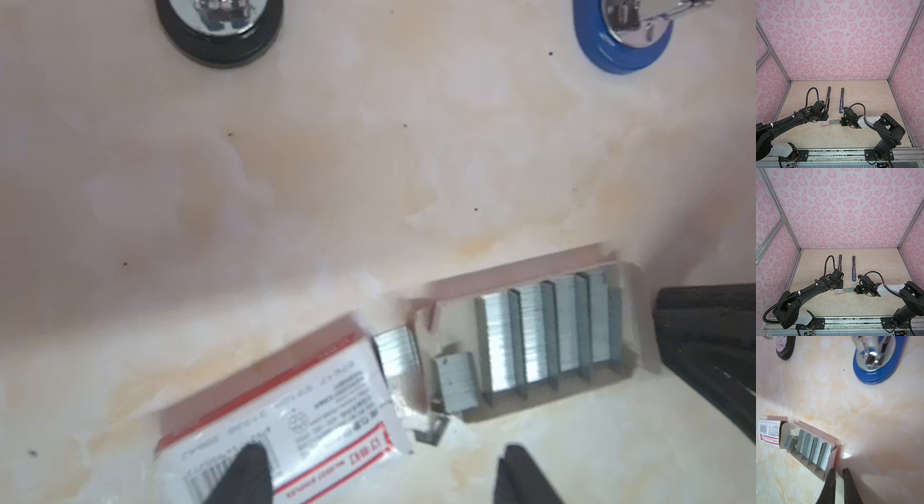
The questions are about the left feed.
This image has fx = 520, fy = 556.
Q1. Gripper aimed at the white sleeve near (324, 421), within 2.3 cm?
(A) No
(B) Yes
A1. (A) No

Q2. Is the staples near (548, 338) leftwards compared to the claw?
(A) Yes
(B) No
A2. (B) No

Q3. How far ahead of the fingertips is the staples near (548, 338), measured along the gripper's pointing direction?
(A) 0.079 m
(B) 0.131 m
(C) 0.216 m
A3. (A) 0.079 m

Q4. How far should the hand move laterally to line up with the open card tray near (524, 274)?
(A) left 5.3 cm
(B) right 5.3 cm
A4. (B) right 5.3 cm

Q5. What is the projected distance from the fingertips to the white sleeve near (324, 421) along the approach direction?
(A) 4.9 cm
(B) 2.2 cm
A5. (A) 4.9 cm

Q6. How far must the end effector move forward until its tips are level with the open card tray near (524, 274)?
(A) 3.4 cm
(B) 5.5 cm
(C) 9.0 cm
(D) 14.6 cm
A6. (C) 9.0 cm

